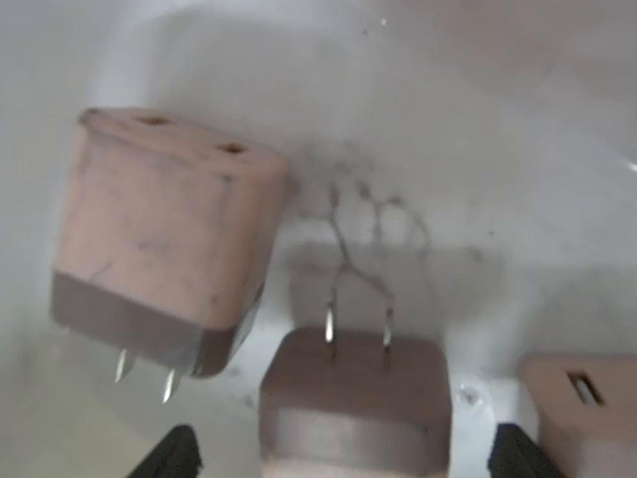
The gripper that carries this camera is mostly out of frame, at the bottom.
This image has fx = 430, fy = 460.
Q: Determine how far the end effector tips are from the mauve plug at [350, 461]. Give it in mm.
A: 9
